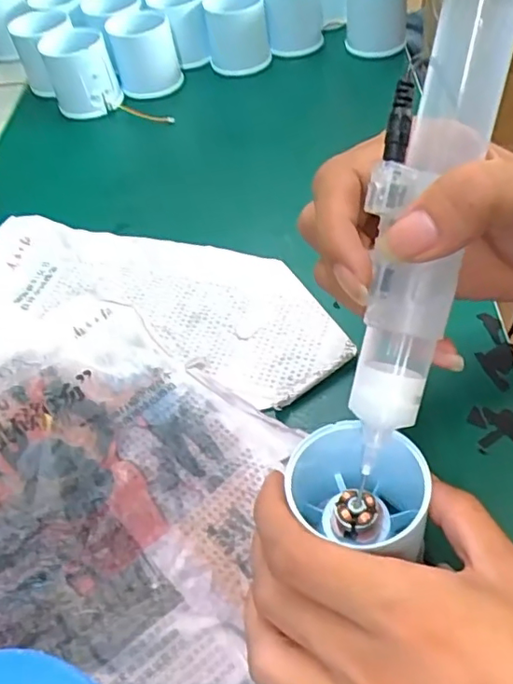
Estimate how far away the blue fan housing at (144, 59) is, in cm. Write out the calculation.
Edge pixels: (133, 10), (157, 98)
Actual size ~ 7.9 cm
Apparent size = sqrt((157 - 133)**2 + (98 - 10)**2) = 91 px
Focal length ~ 570 px
Depth = focal length * actual size / apparent size = 570 * 7.9 / 91 = 49.5 cm
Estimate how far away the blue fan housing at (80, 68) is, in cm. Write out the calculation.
Edge pixels: (64, 27), (96, 118)
Actual size ~ 8.1 cm
Apparent size = sqrt((96 - 64)**2 + (118 - 27)**2) = 96 px
Depth = focal length * actual size / apparent size = 570 * 8.1 / 96 = 48.1 cm
